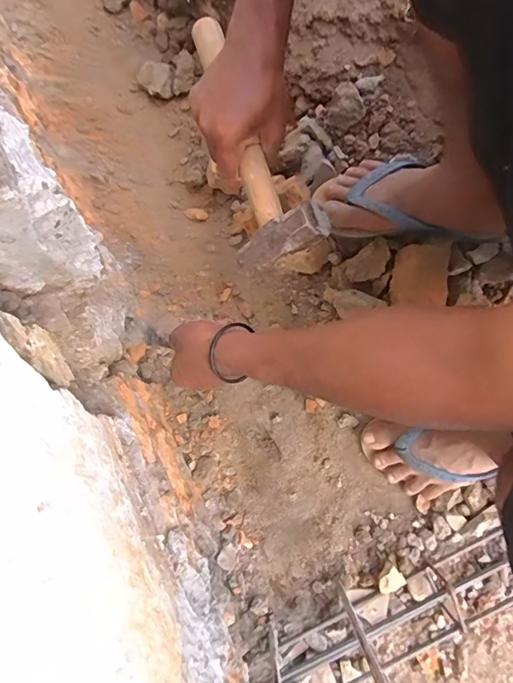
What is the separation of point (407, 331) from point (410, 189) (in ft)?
1.062

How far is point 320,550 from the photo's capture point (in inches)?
25.04

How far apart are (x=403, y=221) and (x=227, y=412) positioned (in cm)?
36.7

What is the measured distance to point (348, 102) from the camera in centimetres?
64.4

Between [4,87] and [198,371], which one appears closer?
[198,371]

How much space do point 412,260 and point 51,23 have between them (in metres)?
0.796

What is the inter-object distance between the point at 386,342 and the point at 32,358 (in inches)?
11.88

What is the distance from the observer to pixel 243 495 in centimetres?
65.8

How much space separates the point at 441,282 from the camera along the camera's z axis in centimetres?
59.7

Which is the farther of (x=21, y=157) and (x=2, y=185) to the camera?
(x=21, y=157)

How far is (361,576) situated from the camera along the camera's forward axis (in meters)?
0.615

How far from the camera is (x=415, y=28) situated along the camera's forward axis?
61.1cm

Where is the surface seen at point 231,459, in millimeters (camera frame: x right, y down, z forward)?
(-37, 174, 671)

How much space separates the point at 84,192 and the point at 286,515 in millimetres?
603

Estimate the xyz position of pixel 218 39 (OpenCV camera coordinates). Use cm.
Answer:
(-4.0, -32.0, 48.0)

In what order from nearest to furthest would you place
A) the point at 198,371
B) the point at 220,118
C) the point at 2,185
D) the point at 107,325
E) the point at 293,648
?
the point at 2,185 < the point at 220,118 < the point at 198,371 < the point at 107,325 < the point at 293,648

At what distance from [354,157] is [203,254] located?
0.910ft

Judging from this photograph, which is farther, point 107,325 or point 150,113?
point 150,113

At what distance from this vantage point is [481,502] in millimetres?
626

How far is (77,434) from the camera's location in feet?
1.195

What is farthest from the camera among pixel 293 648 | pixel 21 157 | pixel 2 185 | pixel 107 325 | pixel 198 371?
pixel 293 648

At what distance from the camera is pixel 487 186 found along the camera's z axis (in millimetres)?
554

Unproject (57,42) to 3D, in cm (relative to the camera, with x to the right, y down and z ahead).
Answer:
(-36.9, -55.5, 84.0)
